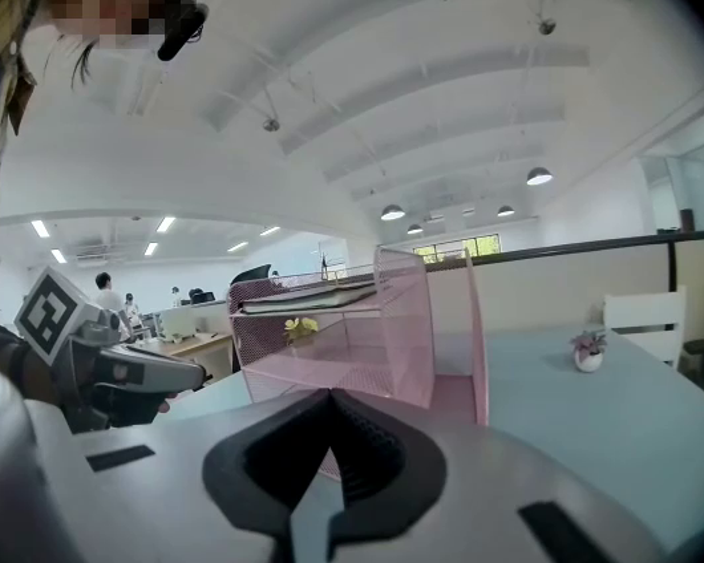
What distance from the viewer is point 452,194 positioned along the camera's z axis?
4.85 meters

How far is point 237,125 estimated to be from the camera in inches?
87.70

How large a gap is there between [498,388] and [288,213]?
12.812 feet

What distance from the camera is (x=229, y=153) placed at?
7.925 feet

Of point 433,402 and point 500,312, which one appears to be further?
point 500,312

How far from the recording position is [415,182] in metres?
4.37

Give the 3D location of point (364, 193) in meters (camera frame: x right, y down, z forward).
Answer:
(0.339, -2.241, 4.895)

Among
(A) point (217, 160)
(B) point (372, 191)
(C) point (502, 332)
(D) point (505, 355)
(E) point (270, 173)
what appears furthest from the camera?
(B) point (372, 191)

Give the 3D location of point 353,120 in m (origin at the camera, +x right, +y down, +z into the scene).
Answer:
(0.079, -2.711, 2.888)

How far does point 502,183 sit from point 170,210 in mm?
6519

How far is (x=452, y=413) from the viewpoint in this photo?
30.1 cm

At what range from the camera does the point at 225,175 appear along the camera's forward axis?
96.30 inches

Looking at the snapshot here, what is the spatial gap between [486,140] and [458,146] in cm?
55.7

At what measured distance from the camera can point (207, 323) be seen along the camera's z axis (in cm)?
142.7

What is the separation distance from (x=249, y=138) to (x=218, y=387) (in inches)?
140.69

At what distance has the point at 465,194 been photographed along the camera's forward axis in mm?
4841

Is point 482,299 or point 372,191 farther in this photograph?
point 372,191
